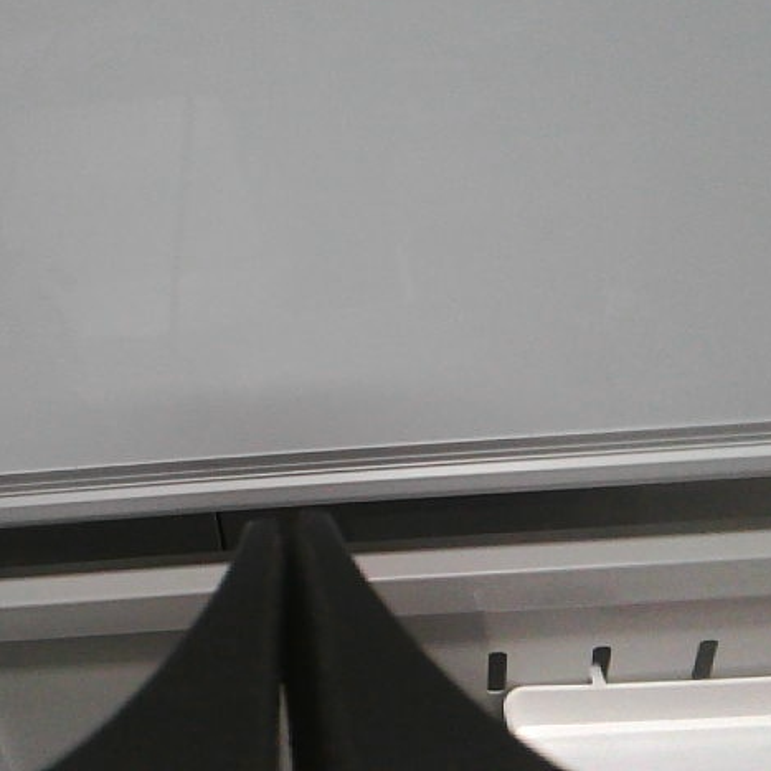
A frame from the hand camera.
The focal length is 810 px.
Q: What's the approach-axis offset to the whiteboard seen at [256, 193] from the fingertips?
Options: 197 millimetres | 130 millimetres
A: 130 millimetres
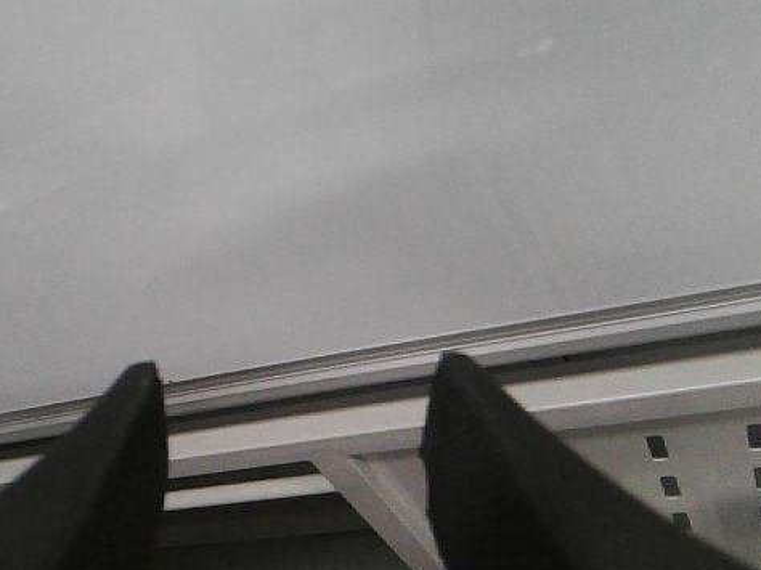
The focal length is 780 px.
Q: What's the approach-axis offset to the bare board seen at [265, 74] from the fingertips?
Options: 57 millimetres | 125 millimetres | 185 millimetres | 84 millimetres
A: 125 millimetres
